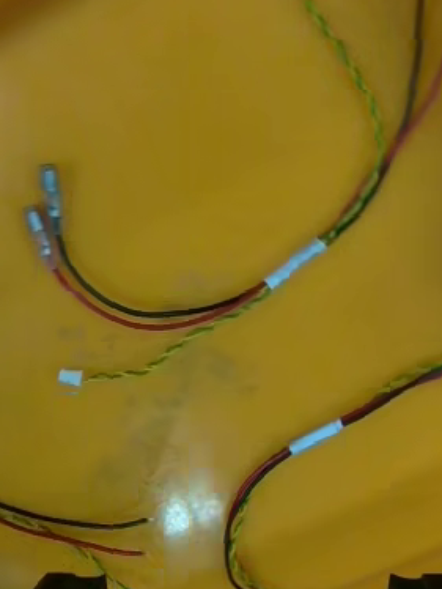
The point at (x=216, y=30) has a depth from the camera of 184 mm.
The estimated depth of the point at (x=142, y=498) from the camera is 252 mm.
The depth at the point at (x=126, y=577) is 268 mm.
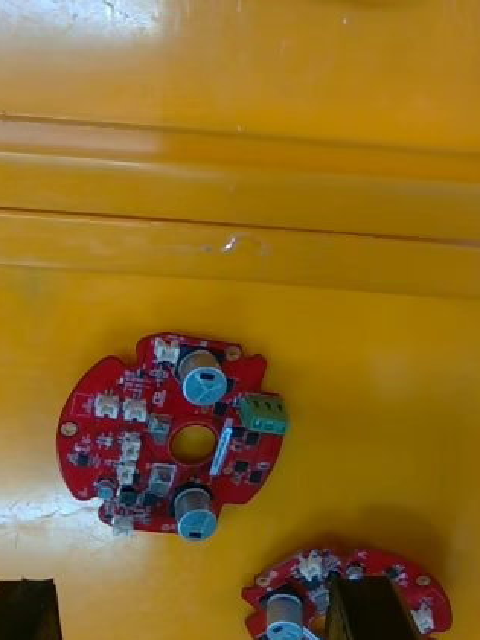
The point at (x=83, y=180) has a depth from the camera of 152 mm.
The estimated depth of the point at (x=310, y=5) from the camera is 199 mm.
The depth at the point at (x=387, y=529) is 273 mm.
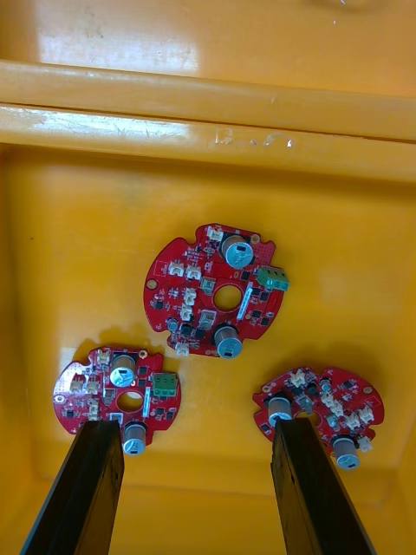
The point at (x=222, y=403) has a depth from the camera of 259 mm.
The estimated depth of the point at (x=226, y=299) from the camera is 226 mm.
The depth at the point at (x=389, y=20) is 177 mm.
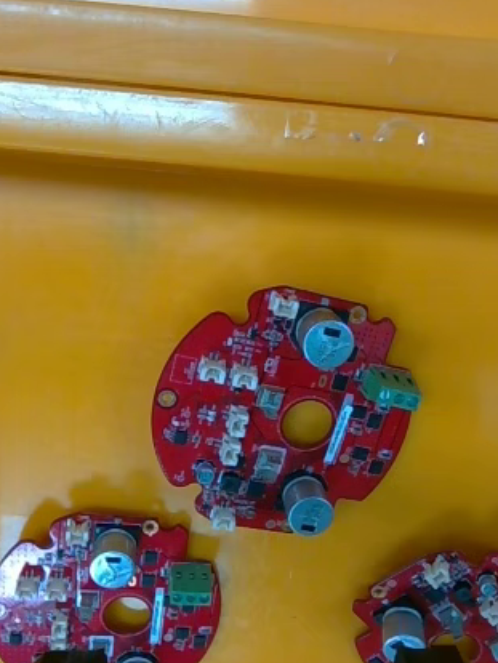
The point at (x=287, y=111) has a depth from the camera of 141 mm.
The estimated depth of the point at (x=74, y=15) from the camera is 138 mm.
The depth at the point at (x=8, y=397) is 230 mm.
